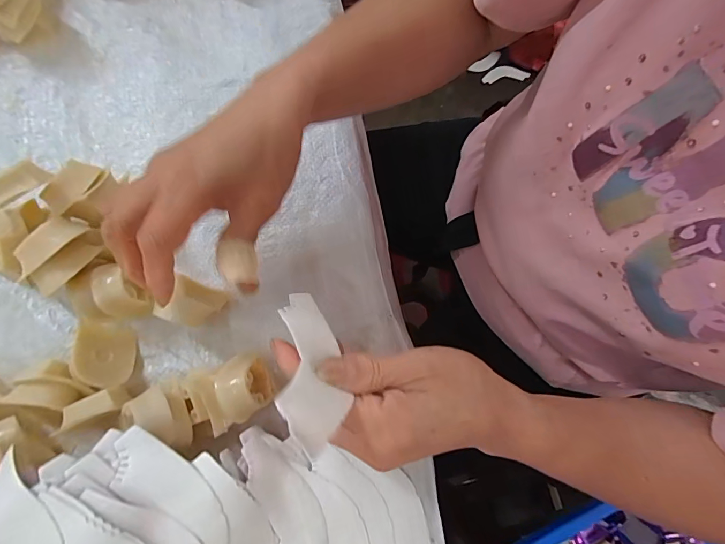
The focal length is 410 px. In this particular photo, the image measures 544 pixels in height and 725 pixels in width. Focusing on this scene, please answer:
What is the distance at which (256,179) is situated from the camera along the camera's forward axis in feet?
0.705

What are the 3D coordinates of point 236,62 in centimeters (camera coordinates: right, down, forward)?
(-11.0, -18.2, 35.4)

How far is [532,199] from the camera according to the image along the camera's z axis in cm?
30.1

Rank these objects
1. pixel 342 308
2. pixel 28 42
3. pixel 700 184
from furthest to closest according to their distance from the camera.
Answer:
pixel 28 42 > pixel 342 308 > pixel 700 184

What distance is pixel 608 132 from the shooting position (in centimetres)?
22.6

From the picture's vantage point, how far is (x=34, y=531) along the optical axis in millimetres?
191

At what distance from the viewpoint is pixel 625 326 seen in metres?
0.253

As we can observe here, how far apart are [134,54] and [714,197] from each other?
433mm

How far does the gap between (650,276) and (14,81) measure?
19.55 inches

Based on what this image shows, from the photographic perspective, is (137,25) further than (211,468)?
Yes

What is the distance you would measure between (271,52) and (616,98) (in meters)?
0.273

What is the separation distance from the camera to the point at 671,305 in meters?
0.215

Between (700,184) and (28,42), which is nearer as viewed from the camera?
(700,184)

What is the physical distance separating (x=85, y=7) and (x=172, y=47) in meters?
0.095

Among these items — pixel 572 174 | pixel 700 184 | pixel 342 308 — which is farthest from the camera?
pixel 342 308

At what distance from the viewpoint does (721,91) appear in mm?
187

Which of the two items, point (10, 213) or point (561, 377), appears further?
point (561, 377)

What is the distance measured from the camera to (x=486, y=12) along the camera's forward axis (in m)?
0.262

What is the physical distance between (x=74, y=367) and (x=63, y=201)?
0.108 meters

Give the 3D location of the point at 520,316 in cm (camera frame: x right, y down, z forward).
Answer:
(14.8, 4.2, 38.2)

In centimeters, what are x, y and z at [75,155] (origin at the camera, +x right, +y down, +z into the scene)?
(-23.7, -9.6, 33.6)

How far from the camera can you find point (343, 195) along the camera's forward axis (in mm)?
331

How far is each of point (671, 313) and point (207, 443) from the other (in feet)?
0.950
